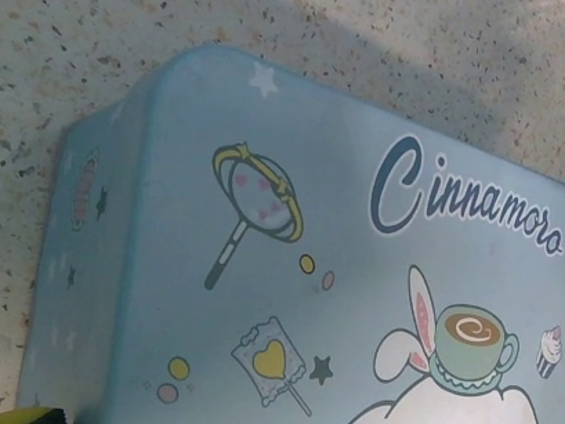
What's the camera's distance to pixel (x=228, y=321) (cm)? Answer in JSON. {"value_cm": 9.4}
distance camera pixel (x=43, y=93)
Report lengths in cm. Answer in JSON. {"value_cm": 14.9}
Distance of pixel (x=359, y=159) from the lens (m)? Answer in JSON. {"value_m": 0.111}
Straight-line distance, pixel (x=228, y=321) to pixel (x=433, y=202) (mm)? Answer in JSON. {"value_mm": 58}
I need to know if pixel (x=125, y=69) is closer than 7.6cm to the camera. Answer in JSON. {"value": false}
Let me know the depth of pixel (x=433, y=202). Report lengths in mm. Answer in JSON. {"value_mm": 124}
